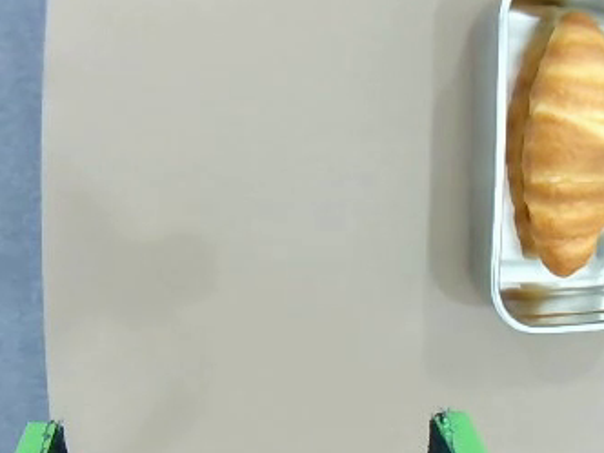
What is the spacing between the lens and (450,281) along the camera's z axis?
14.83 inches

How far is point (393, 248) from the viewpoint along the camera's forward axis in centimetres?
36.8

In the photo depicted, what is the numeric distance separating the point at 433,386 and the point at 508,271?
8.2cm

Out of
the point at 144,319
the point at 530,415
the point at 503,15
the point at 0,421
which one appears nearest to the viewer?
the point at 503,15

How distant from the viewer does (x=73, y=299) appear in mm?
345

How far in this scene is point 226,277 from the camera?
35.6 centimetres

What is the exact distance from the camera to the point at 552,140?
0.329 m

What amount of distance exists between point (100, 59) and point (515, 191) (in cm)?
24.0

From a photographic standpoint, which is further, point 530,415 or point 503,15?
point 530,415

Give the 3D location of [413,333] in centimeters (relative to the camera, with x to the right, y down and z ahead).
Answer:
(6.5, 6.2, 37.8)

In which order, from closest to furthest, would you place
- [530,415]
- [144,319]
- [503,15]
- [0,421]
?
[503,15]
[144,319]
[530,415]
[0,421]

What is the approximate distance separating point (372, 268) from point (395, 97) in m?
0.096

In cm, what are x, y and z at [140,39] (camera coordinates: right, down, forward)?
(-8.3, -9.8, 32.8)

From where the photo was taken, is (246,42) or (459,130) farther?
(459,130)

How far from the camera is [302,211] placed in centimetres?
35.7

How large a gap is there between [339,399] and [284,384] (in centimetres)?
3.4

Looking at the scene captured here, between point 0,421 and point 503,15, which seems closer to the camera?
point 503,15

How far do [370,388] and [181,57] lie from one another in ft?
0.707

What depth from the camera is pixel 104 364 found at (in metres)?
0.353

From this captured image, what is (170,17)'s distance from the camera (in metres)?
0.329

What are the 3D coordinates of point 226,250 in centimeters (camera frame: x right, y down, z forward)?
(-4.1, 1.3, 35.4)

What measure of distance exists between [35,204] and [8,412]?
0.428 meters

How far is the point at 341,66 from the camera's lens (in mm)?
347
